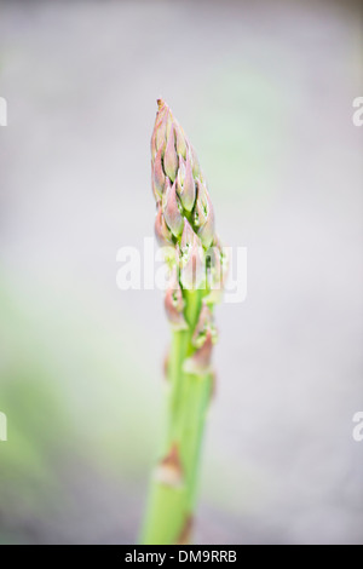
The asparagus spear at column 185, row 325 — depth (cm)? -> 20.6 cm
